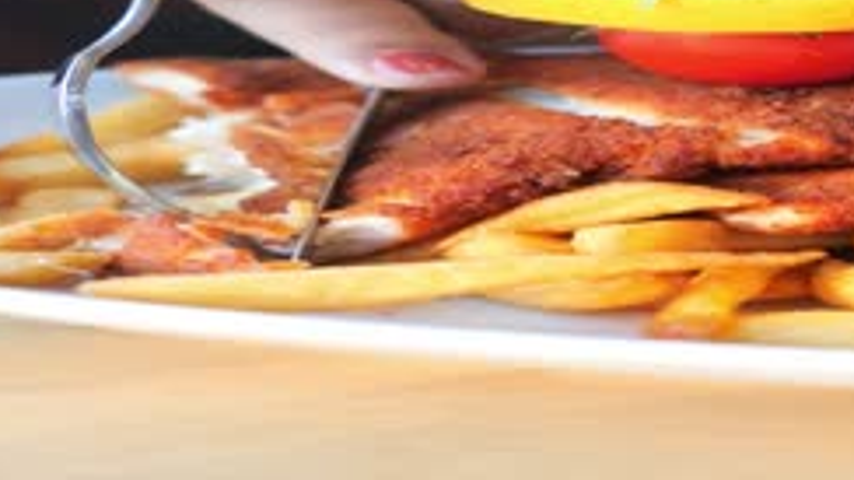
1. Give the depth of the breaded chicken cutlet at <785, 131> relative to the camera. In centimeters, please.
approx. 67.4 cm
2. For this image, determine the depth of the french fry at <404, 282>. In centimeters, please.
approx. 63.4 cm
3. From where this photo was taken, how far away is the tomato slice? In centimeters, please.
approx. 70.5 cm
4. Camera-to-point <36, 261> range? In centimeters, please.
approx. 65.8 cm
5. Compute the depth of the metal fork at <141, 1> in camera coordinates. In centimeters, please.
approx. 70.5 cm
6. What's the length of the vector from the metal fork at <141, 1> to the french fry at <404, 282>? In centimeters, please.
approx. 9.7 cm
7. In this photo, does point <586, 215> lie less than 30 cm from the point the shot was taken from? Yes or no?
no
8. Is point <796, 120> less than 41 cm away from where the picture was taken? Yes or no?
no
